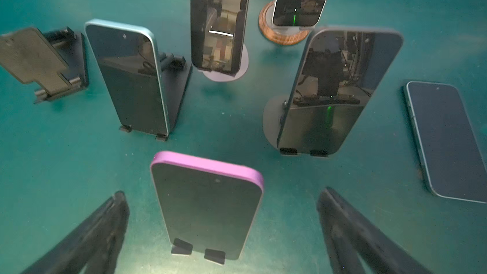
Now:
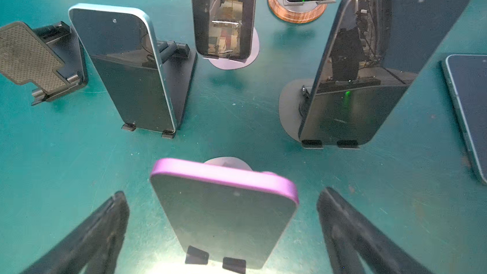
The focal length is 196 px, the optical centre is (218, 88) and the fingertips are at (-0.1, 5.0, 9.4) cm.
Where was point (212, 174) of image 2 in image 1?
[200, 164]
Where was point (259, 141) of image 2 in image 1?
[243, 147]
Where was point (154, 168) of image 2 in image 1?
[154, 159]
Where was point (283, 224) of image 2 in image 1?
[253, 212]
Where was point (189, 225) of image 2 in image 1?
[178, 215]
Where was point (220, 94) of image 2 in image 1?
[210, 104]
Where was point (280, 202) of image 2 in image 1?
[253, 191]
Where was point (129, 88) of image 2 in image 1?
[130, 93]
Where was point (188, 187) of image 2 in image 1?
[181, 176]
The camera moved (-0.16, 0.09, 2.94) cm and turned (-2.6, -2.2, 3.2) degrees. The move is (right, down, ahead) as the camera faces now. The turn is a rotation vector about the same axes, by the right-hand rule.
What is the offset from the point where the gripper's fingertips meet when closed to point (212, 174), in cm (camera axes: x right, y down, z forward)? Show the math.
In image 1: (200, 164)
Lens distortion: small
Without the rotation = (200, 164) rotated by (2.6, 2.2, -3.2) degrees = (212, 154)
Disparity in y = 154 - 174 = -20 px
Pixels from centre = 154 - 88 = 66 px
Depth = (focal length * move down - pixels from centre * move ahead) / disparity = (196 * 0.09 - 66 * 2.94) / (-20) = (17.64 - 194.04) / (-20) = -176.4 / (-20) = 8.8 cm
Right of the camera ~ -0.3 cm
Down from the camera ~ 3.6 cm
Offset = (right, down, depth) - fingertips = (-0.3, 3.6, 8.8) - (-0.1, 5.0, 9.4) = (-0.2, -1.4, -0.6) cm
Would the fingertips close on that exact spot? maybe
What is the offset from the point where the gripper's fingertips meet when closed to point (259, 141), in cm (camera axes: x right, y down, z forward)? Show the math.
In image 1: (243, 147)
Lens distortion: small
Without the rotation = (243, 147) rotated by (2.6, 2.2, -3.2) degrees = (253, 136)
Disparity in x = 253 - 259 = -6 px, too small to triangulate
Depth by eye ~ 24.9 cm
Right of the camera ~ 5.2 cm
Down from the camera ~ 6.3 cm
Offset = (right, down, depth) - fingertips = (5.2, 6.3, 24.9) - (-0.1, 5.0, 9.4) = (5.3, 1.3, 15.5) cm
Would the fingertips close on that exact spot? no
